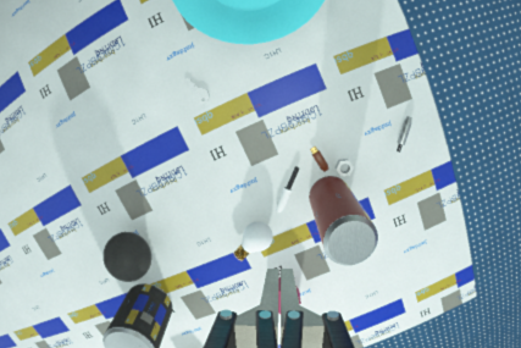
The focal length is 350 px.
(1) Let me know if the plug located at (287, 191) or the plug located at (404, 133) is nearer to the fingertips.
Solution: In the comparison of the plug located at (287, 191) and the plug located at (404, 133), the gripper's nearest is the plug located at (287, 191).
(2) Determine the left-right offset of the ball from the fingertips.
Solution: The arm's lateral step to align the jaws with the ball is 18.8 centimetres left.
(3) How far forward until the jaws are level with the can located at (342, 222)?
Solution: The gripper's remaining advance to be level with the can located at (342, 222) is 14.1 centimetres.
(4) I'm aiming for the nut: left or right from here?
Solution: In the photo, the nut is found to the right of the gripper.
